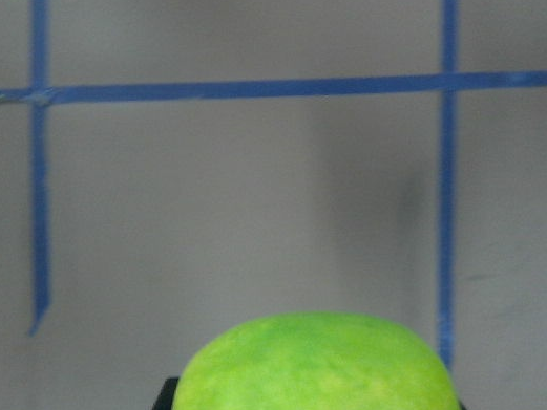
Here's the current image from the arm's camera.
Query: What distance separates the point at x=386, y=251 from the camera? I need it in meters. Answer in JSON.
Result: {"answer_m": 0.295}
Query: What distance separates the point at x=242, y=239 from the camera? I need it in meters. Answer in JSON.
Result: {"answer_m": 0.290}
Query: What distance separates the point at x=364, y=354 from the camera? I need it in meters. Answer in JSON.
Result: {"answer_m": 0.138}
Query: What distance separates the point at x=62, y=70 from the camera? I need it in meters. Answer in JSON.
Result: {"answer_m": 0.282}
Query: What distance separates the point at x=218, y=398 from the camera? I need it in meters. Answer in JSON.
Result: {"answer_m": 0.127}
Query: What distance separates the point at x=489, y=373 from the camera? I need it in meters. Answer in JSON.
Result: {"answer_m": 0.301}
